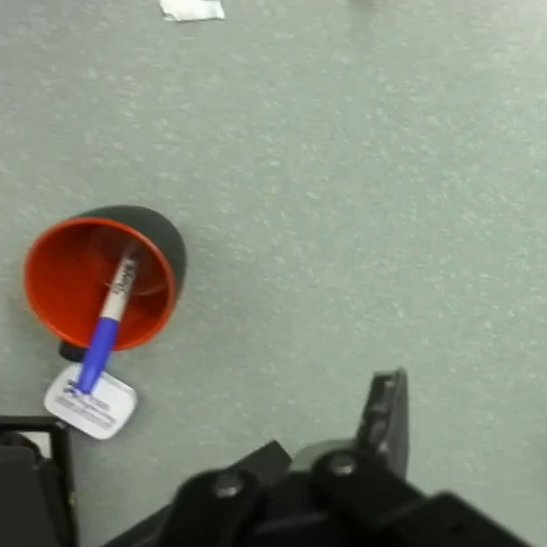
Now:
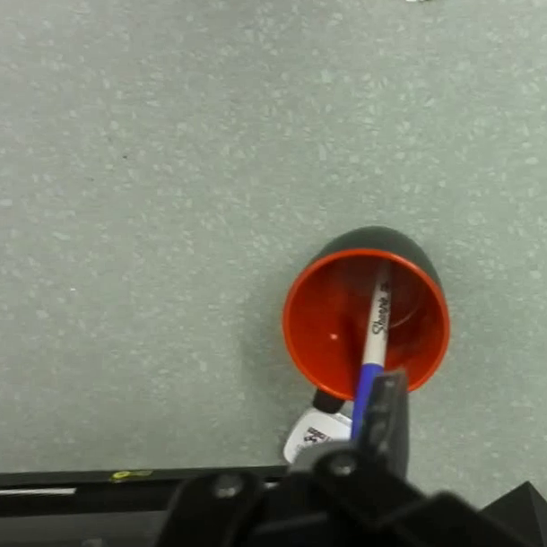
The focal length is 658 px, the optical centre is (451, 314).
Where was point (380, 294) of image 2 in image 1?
[126, 261]
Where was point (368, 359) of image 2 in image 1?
[105, 314]
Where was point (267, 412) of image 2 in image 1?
[32, 366]
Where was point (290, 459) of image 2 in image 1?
[57, 411]
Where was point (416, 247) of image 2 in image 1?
[168, 226]
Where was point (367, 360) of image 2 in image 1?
[104, 314]
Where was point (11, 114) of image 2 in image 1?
out of view
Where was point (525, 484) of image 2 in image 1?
[273, 443]
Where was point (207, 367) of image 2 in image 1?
out of view
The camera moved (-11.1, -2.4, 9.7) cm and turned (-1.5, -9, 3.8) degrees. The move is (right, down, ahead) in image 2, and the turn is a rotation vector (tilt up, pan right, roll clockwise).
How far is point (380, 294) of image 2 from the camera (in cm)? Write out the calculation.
Match in image 1: (126, 261)
Lens distortion: small
With the camera's turn undone = (126, 261) rotated by (1.5, 9, -3.8) degrees = (243, 264)
Disparity in x = 243 − 380 = -137 px
Pixels from centre = 243 − 451 = -208 px
Depth = (focal length × move right − pixels from centre × move ahead) ÷ disparity = (658 × (-11.1) − (-208) × 9.7) ÷ (-137) = (-7303.8 − (-2017.6)) ÷ (-137) = -5286.2 ÷ (-137) = 38.6 cm
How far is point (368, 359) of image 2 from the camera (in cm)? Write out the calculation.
Match in image 1: (105, 314)
Lens distortion: small
With the camera's turn undone = (105, 314) rotated by (1.5, 9, -3.8) degrees = (228, 315)
Disparity in x = 228 − 368 = -140 px
Pixels from centre = 228 − 451 = -223 px
Depth = (focal length × move right − pixels from centre × move ahead) ÷ disparity = (658 × (-11.1) − (-223) × 9.7) ÷ (-140) = (-7303.8 − (-2163.1)) ÷ (-140) = -5140.7 ÷ (-140) = 36.7 cm
